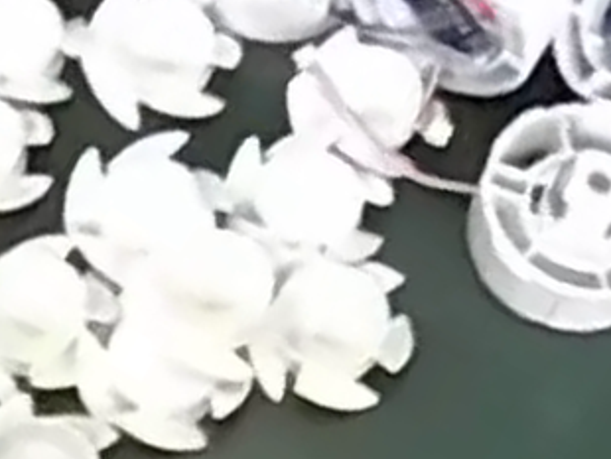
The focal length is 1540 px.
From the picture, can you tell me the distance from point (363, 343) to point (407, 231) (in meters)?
0.039

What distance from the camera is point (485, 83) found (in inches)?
16.39

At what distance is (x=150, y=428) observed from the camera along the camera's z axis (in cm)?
36.5

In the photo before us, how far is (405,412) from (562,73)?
0.101 metres

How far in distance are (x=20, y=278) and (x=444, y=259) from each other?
10.8 centimetres

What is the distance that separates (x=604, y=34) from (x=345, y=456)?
13.3cm

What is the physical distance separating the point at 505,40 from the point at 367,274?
0.072m

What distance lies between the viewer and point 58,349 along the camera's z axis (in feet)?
1.204

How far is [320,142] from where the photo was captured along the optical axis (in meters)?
0.402

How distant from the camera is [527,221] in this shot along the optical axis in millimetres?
388

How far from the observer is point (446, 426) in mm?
377

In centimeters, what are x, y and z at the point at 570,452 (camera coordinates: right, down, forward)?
(6.5, 5.5, 37.7)

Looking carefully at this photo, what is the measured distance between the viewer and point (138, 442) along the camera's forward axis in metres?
0.362

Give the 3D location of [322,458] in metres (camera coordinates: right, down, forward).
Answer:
(0.004, 0.056, 0.372)

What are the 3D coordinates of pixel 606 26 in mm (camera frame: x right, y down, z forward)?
(80, -54, 409)

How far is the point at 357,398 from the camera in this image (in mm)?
376

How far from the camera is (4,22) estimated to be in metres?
0.409

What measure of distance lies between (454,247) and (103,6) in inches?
4.48
